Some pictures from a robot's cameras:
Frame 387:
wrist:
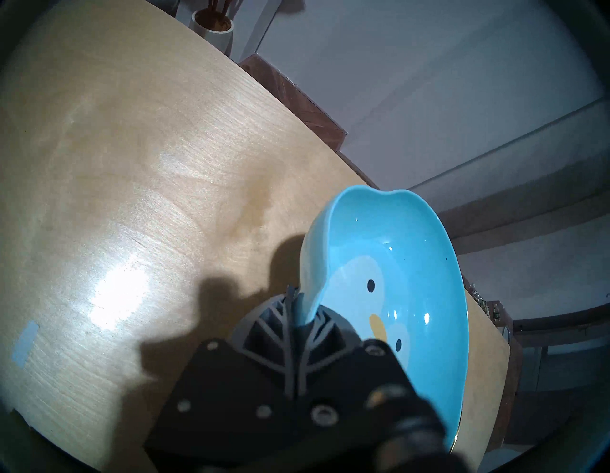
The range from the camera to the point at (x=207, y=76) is 24.7 cm.
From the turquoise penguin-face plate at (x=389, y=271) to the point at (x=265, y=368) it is 17.2 cm.
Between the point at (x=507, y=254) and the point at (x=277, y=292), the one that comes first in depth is the point at (x=277, y=292).
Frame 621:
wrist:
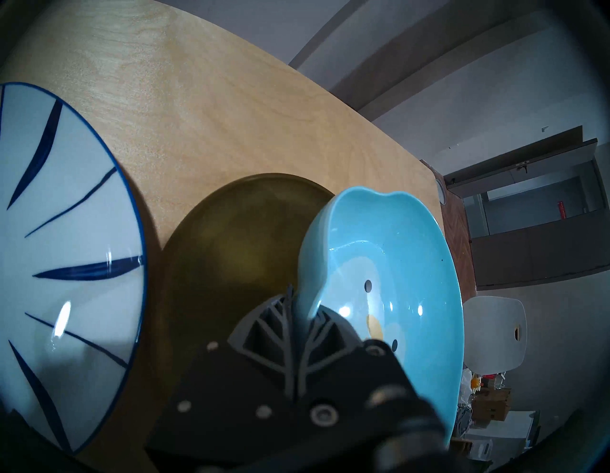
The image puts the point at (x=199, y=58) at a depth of 18.7 cm.
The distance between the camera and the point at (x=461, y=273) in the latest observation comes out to 278.0 cm.
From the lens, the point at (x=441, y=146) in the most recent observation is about 204.8 cm away.
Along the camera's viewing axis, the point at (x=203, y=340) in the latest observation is 13.9 cm out.
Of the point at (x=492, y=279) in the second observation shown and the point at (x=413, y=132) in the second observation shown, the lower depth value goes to the point at (x=413, y=132) in the second observation shown.
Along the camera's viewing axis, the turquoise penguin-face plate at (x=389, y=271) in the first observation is 21.3 cm out.
